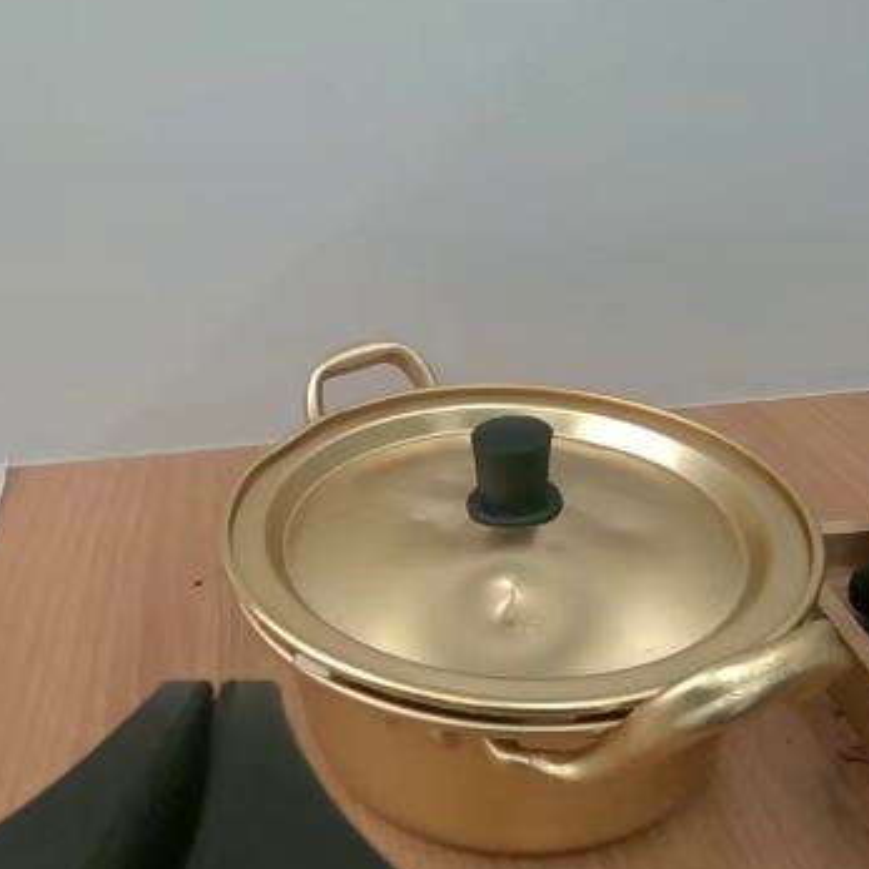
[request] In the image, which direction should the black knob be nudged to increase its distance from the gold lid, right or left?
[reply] left
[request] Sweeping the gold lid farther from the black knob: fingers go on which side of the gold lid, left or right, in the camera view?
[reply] left
